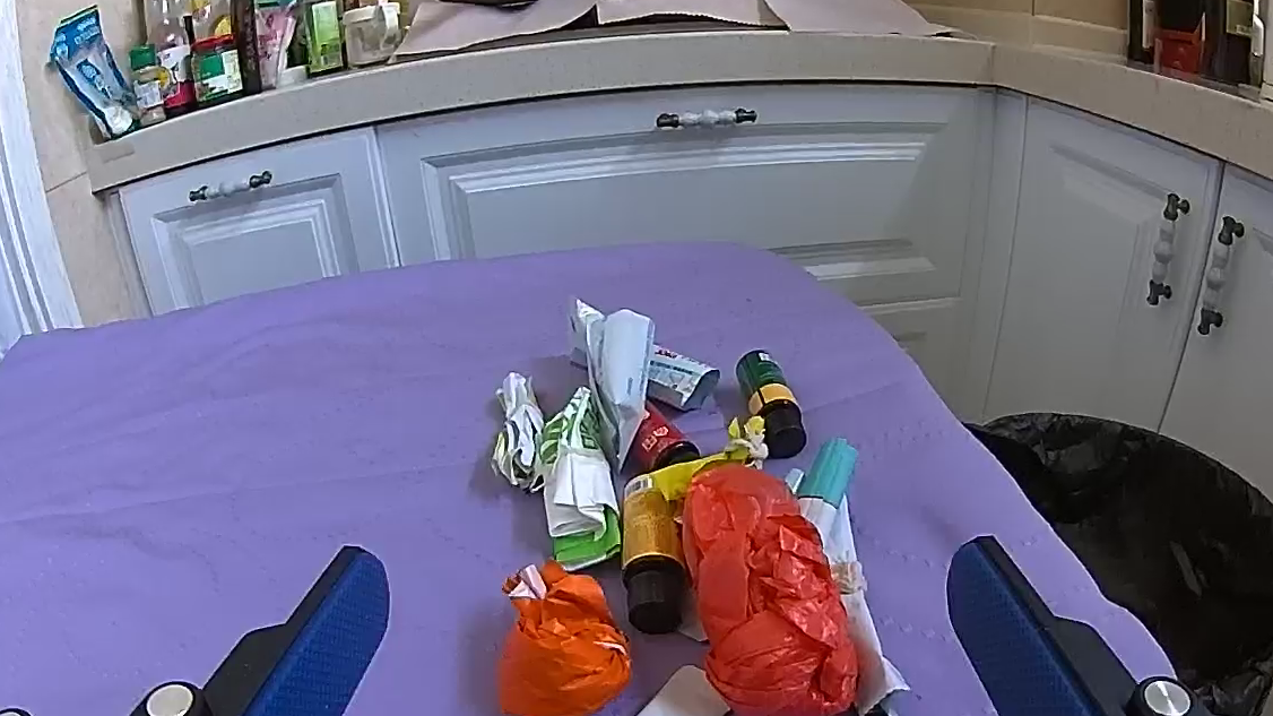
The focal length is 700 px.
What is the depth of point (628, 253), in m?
0.581
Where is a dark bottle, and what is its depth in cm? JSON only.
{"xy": [770, 399], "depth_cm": 33.7}
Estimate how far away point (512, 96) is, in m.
0.737
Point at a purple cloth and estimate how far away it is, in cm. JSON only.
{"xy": [146, 484], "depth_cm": 31.4}
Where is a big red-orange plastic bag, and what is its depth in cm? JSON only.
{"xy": [770, 609], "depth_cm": 19.5}
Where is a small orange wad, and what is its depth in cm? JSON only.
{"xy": [564, 645], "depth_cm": 19.2}
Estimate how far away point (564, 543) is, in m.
0.270
